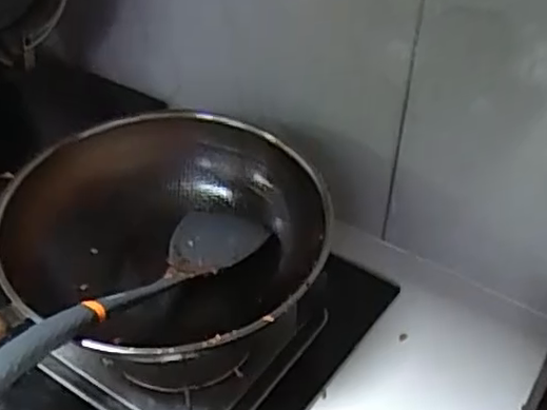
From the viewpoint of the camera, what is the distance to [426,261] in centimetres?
76.5

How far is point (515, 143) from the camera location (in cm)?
65.9

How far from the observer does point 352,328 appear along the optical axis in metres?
0.702

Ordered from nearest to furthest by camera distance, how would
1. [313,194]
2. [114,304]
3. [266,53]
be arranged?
[114,304]
[313,194]
[266,53]

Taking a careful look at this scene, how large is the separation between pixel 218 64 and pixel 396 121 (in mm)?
279

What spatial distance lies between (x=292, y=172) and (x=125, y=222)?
0.183m

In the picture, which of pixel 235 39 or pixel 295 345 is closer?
pixel 295 345

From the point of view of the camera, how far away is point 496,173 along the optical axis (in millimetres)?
678

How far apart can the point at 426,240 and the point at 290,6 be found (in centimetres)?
30.4

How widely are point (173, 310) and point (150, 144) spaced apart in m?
0.192

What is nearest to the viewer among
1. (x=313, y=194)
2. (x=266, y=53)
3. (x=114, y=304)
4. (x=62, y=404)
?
(x=114, y=304)

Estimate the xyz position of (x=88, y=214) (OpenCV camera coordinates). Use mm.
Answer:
(-193, 11, 694)

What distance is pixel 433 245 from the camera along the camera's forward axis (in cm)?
75.5

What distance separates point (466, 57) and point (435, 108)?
0.199ft

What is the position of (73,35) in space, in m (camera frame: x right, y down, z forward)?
(-0.275, -0.231, 0.932)

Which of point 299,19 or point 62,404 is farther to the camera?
point 299,19

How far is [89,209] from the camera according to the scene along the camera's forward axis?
0.696 metres

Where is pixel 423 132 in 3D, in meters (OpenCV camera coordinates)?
(0.155, -0.074, 0.705)

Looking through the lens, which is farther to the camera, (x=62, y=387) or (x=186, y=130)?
(x=186, y=130)

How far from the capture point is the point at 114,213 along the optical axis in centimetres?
70.2

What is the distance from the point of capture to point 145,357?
0.529 metres

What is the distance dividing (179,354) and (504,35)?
0.402 metres

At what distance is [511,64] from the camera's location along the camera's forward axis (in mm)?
633
